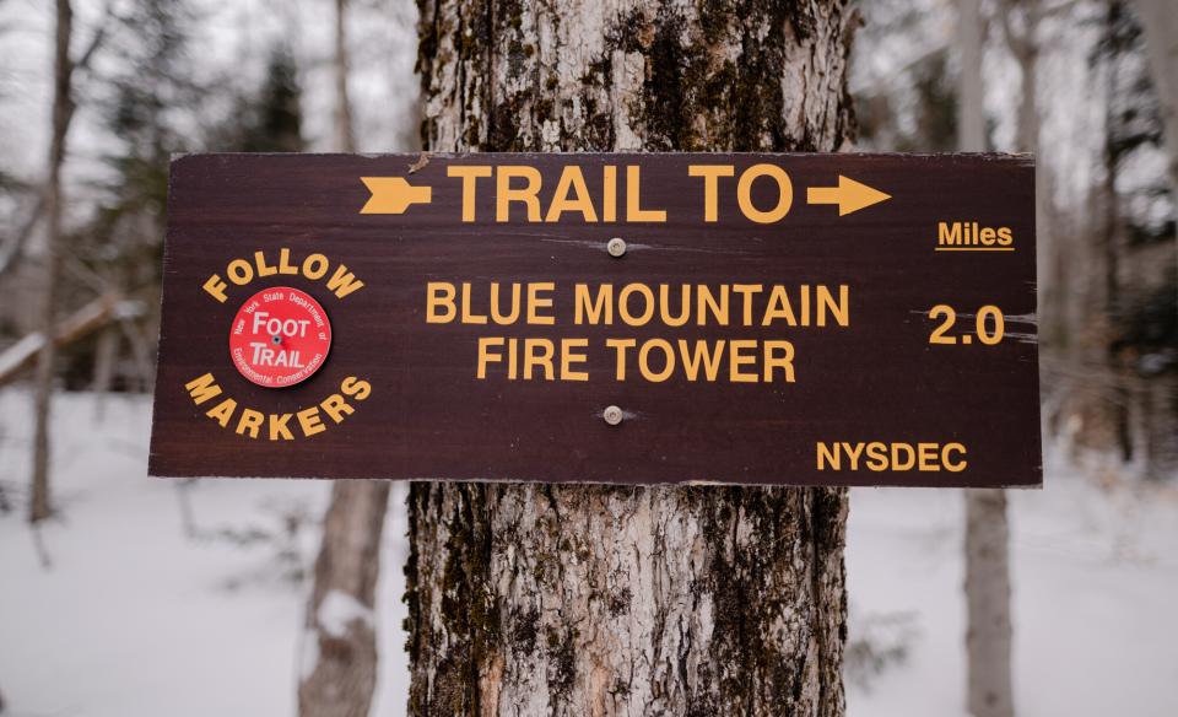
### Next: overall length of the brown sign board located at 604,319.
approximately 0.608 m

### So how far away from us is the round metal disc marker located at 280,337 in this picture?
approximately 0.532 m

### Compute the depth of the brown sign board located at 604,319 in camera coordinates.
approximately 0.515 m

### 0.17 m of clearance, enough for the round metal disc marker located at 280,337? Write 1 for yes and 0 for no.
1

